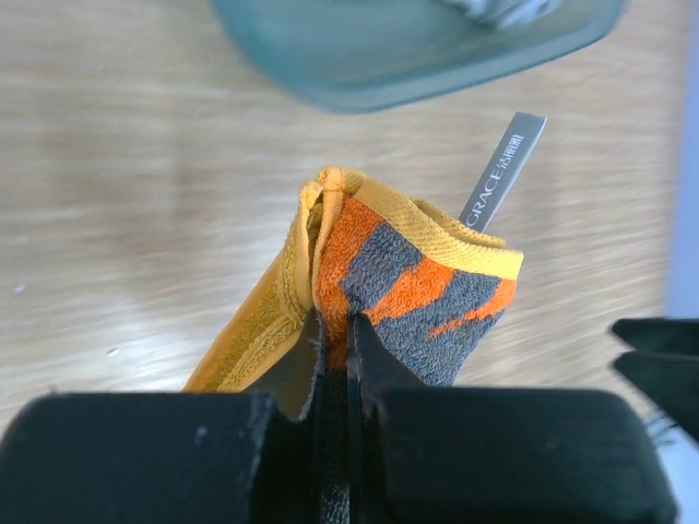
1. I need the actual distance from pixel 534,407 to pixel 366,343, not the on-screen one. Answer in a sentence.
It's about 7.4 centimetres.
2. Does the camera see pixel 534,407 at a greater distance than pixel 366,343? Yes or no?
No.
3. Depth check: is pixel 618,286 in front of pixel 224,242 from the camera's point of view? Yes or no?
No.
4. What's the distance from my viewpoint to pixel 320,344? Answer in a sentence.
It's about 10.5 centimetres away.
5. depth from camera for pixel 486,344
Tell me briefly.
43.2 centimetres from the camera.
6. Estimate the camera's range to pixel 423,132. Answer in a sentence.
Pixel 423,132 sits about 35.4 centimetres away.
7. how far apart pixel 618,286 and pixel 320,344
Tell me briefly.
Straight line: 57.1 centimetres.
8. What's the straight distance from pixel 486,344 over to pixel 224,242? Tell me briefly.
28.3 centimetres
